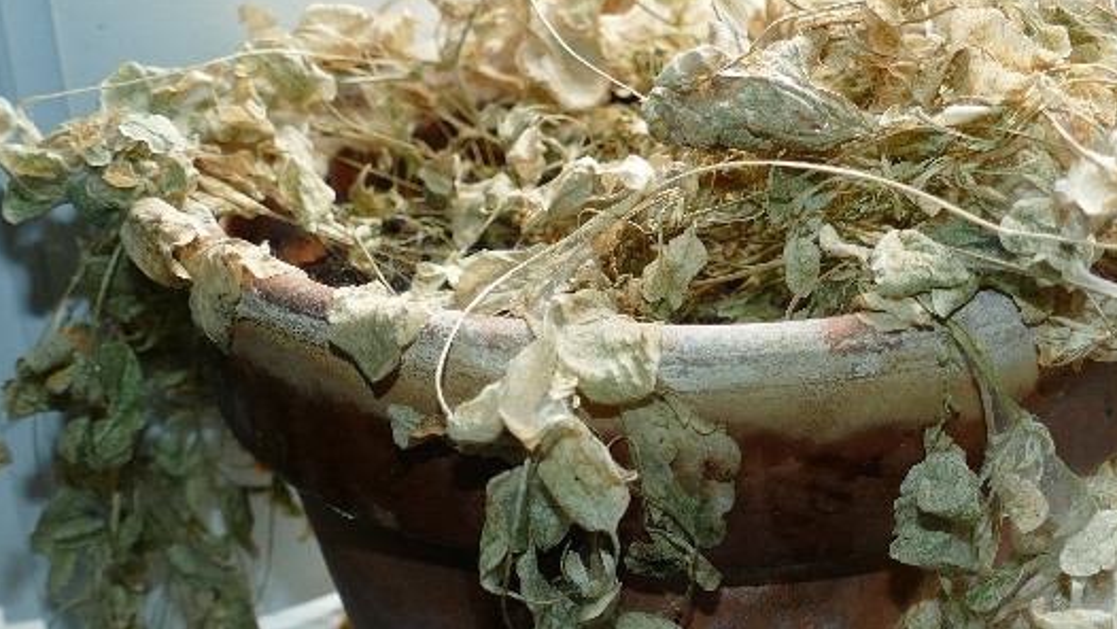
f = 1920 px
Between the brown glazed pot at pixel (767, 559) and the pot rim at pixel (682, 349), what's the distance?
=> about 40 millimeters
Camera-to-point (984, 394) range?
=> about 292 millimeters
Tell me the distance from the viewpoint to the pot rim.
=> about 291 millimeters
